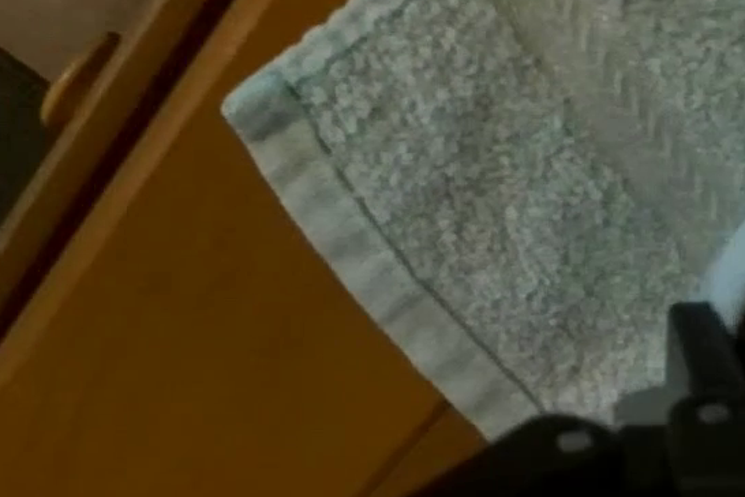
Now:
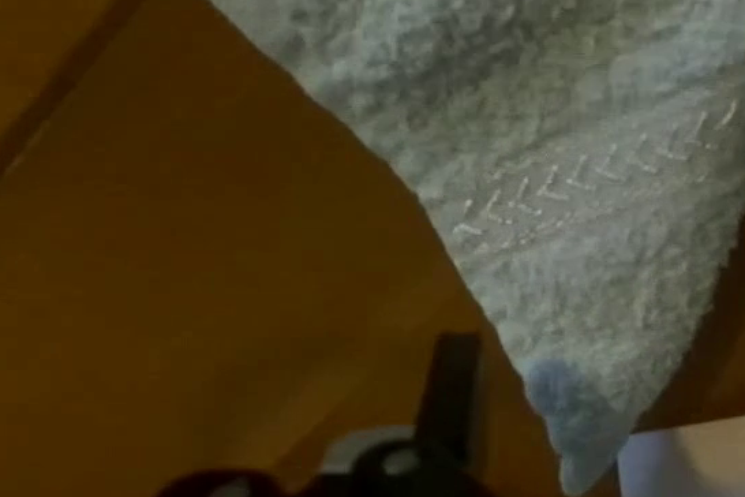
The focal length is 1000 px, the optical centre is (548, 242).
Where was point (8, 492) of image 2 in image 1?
out of view
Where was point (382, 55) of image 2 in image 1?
hidden
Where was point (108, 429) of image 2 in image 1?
out of view
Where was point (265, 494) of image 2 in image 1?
on the gripper
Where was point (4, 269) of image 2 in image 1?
out of view
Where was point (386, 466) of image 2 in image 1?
on the gripper
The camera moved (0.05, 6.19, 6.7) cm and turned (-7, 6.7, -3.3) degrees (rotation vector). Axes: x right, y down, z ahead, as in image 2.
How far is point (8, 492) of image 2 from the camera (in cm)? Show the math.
Match in image 1: out of view, so can't triangulate
Estimated depth ~ 22.0 cm
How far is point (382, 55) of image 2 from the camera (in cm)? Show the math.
Match in image 1: hidden, so can't triangulate
Estimated depth ~ 17.4 cm
